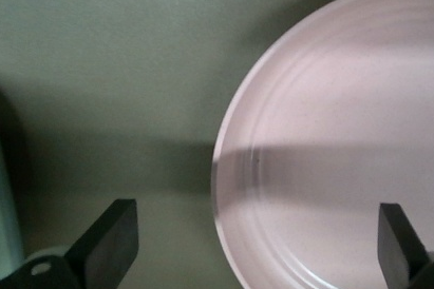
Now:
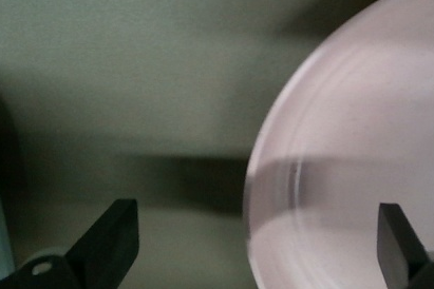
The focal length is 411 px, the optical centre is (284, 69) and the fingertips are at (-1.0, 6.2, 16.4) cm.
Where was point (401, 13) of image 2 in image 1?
[337, 23]
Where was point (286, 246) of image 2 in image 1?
[253, 226]
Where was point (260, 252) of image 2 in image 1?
[229, 232]
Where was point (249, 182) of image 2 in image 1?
[215, 170]
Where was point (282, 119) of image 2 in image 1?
[241, 114]
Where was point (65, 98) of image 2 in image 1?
[65, 103]
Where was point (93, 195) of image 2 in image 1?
[91, 187]
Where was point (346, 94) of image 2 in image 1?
[297, 92]
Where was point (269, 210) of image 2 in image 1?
[236, 194]
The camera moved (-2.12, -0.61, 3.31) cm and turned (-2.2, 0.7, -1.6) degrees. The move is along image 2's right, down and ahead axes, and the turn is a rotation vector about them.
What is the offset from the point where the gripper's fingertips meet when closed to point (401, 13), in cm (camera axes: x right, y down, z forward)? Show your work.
Match in image 1: (337, 23)
Lens distortion: small
Without the rotation = (337, 23) rotated by (2.2, -0.7, 1.6) degrees = (334, 8)
Shift in x = 334 − 401 = -67 px
Pixels from centre = 334 − 284 = 50 px
Depth = (focal length × move right − pixels from centre × move ahead) ÷ shift = (411 × (-2.12) − 50 × 3.31) ÷ (-67) = (-871.32 − 165.5) ÷ (-67) = -1036.82 ÷ (-67) = 15.5 cm
Right of the camera = (x − centre x) × depth ÷ focal length = (401 − 284) × 15.5 ÷ 411 = 4.4 cm
Down from the camera = (y − centre y) × depth ÷ focal length = (13 − 69) × 15.5 ÷ 411 = -2.1 cm
Offset = (right, down, depth) − fingertips = (4.4, -2.1, 15.5) − (-1.0, 6.2, 16.4) = (5.4, -8.3, -0.9) cm
Would the fingertips close on that exact spot? no
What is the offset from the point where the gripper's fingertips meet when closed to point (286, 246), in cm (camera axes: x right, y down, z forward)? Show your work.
Match in image 1: (253, 226)
Lens distortion: small
Without the rotation = (253, 226) rotated by (2.2, -0.7, 1.6) degrees = (244, 207)
Shift in x = 244 − 286 = -42 px
Pixels from centre = 244 − 284 = -40 px
Depth = (focal length × move right − pixels from centre × move ahead) ÷ shift = (411 × (-2.12) − (-40) × 3.31) ÷ (-42) = (-871.32 − (-132.4)) ÷ (-42) = -738.92 ÷ (-42) = 17.6 cm
Right of the camera = (x − centre x) × depth ÷ focal length = (286 − 284) × 17.6 ÷ 411 = 0.1 cm
Down from the camera = (y − centre y) × depth ÷ focal length = (246 − 69) × 17.6 ÷ 411 = 7.6 cm
Offset = (right, down, depth) − fingertips = (0.1, 7.6, 17.6) − (-1.0, 6.2, 16.4) = (1.1, 1.4, 1.2) cm
Would the fingertips close on that exact spot? maybe
